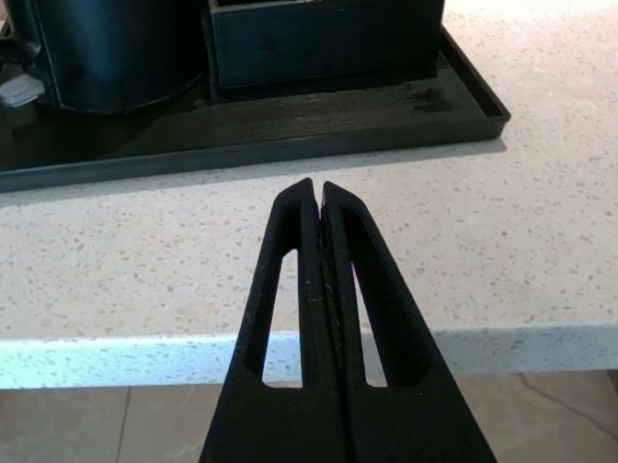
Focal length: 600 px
I'm checking: the spot at pixel (44, 448) further than 60cm from the camera?
Answer: yes
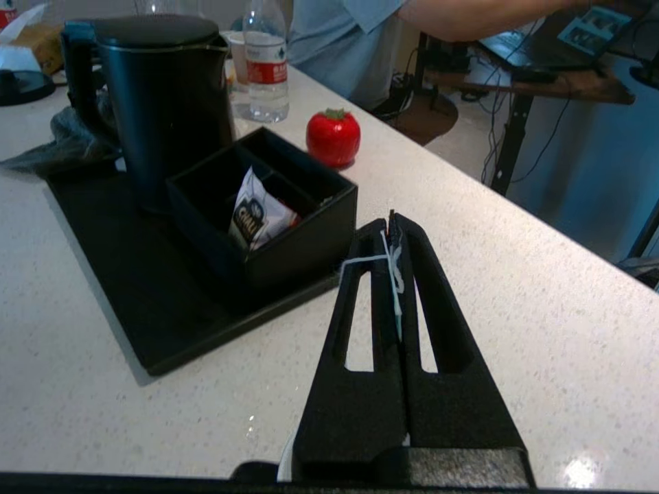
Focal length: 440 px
I'm checking: the spot at pixel (404, 165) further than 200cm from the camera?
Answer: no
